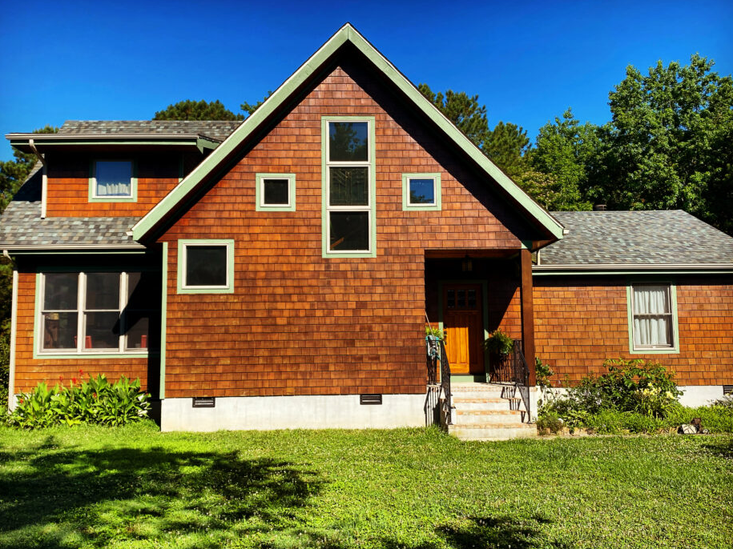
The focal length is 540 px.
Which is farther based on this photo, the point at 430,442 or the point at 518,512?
the point at 430,442

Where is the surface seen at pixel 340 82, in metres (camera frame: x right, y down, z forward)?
(-0.57, -4.24, 12.12)

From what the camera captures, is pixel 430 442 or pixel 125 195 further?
pixel 125 195

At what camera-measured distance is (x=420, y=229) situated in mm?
11952

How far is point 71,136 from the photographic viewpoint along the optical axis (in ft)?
42.7

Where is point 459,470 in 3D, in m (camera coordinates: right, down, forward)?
(1.39, 2.93, 8.09)

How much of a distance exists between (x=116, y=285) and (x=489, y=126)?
28.9m

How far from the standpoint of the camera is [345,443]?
996 centimetres

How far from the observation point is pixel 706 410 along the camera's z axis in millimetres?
12105

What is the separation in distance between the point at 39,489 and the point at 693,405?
45.4ft

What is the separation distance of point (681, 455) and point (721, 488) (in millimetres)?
1913

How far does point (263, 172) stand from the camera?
11.9m

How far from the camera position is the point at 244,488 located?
7101 mm

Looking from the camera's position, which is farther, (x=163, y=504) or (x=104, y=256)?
(x=104, y=256)

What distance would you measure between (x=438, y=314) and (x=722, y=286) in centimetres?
725

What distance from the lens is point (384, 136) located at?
12.1m

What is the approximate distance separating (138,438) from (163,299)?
283 cm

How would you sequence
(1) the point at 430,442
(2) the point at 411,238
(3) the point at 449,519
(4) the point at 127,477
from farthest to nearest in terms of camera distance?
(2) the point at 411,238
(1) the point at 430,442
(4) the point at 127,477
(3) the point at 449,519

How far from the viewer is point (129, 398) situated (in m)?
12.0

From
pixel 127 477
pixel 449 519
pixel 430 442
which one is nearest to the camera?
pixel 449 519

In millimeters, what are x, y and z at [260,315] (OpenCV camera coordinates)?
(-2252, 881, 11581)

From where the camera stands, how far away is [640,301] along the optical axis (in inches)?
549

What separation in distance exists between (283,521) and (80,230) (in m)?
9.93
